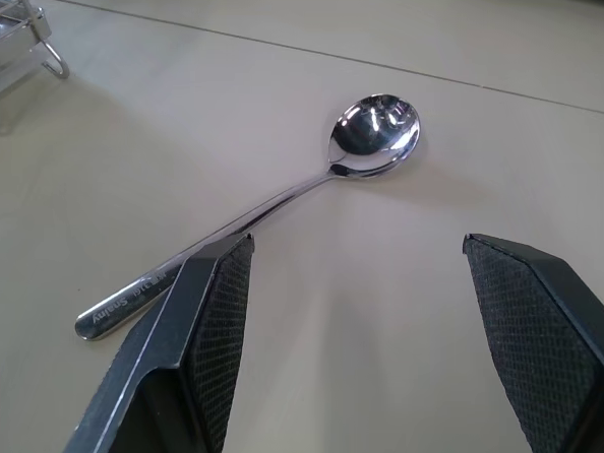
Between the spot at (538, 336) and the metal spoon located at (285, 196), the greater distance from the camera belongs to the metal spoon located at (285, 196).
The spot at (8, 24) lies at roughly two hundred one millimetres from the camera.
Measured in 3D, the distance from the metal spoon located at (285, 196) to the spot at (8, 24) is one hundred seventy millimetres.
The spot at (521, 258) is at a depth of seventy-seven millimetres.
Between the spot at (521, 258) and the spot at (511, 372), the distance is twenty-three millimetres.
